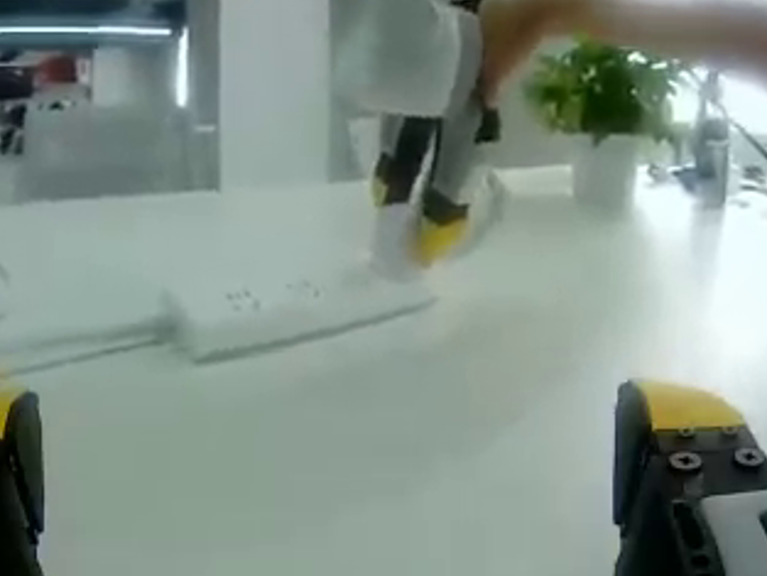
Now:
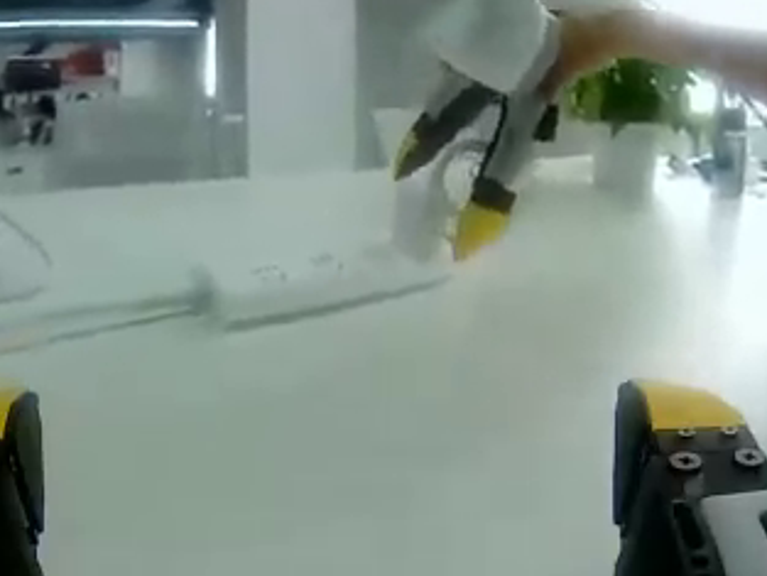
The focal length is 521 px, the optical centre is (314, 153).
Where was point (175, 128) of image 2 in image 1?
[146, 138]
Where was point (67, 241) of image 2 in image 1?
[33, 260]
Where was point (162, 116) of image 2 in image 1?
[134, 126]
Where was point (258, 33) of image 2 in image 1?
[231, 41]
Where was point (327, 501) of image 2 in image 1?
[309, 555]
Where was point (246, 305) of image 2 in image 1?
[217, 335]
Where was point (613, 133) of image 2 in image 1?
[594, 144]
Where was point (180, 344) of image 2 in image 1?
[148, 376]
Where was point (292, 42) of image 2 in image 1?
[266, 51]
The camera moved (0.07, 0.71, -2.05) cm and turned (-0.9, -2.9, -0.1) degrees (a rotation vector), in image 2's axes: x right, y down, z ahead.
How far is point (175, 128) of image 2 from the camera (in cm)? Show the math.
In image 1: (146, 138)
Lens distortion: small
With the camera's turn undone = (146, 138) rotated by (0.9, 2.9, 0.1) degrees = (175, 130)
Shift in y = 130 - 128 = 2 px, too small to triangulate
Depth: about 124.6 cm
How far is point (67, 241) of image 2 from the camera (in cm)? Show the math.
In image 1: (33, 260)
Lens distortion: too large to triangulate
Depth: about 47.1 cm
